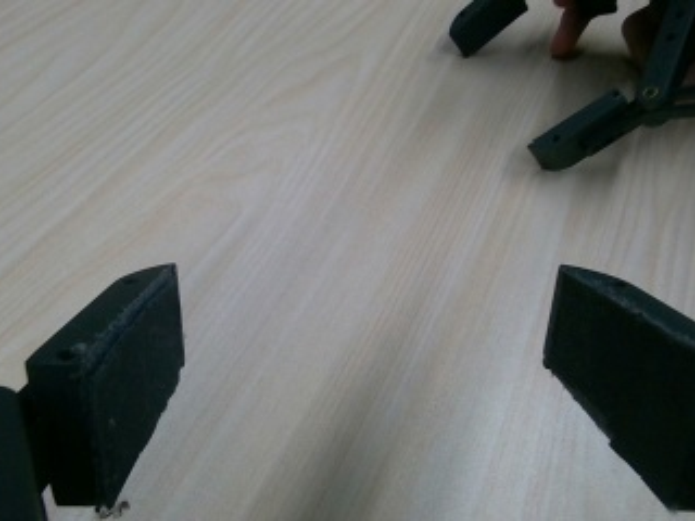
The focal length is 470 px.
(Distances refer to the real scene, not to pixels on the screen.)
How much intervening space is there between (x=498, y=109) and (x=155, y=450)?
0.739 feet

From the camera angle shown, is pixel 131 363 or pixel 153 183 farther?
pixel 153 183

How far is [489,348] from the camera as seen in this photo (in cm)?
17.5

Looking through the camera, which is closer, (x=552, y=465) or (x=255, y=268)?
(x=552, y=465)

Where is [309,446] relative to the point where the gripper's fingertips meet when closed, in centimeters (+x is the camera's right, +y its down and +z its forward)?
(-1.6, 5.2, 3.6)

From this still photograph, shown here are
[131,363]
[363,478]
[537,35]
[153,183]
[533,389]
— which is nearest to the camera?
[131,363]

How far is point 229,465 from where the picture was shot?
0.471 feet

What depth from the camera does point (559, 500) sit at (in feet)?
0.487

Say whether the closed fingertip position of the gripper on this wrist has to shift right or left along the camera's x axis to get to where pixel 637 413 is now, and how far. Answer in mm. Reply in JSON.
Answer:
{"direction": "right", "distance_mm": 43}

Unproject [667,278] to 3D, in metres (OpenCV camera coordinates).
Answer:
(0.132, 0.008, 0.200)

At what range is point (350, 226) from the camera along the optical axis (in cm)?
20.0

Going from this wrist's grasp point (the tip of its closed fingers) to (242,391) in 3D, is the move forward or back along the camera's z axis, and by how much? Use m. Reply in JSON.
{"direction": "forward", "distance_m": 0.043}

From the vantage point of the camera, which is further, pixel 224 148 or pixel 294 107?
pixel 294 107

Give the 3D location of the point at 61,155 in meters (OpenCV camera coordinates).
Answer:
(-0.129, -0.048, 0.206)

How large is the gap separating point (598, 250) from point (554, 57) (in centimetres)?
14.0

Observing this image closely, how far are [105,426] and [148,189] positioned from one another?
6.02 inches

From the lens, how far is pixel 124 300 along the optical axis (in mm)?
79

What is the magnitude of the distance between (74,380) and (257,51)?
242 millimetres

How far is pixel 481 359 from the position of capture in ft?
0.565

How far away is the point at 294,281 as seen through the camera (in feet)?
0.597

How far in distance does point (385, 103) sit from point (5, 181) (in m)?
0.182

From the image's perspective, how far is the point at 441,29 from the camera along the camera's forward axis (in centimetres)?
29.1

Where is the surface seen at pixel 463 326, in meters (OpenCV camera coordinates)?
(0.043, 0.025, 0.179)

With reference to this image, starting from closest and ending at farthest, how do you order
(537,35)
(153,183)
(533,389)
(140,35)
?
1. (533,389)
2. (153,183)
3. (140,35)
4. (537,35)

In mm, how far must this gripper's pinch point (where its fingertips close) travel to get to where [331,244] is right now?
82

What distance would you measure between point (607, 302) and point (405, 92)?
0.196m

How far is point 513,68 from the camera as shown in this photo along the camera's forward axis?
0.274 metres
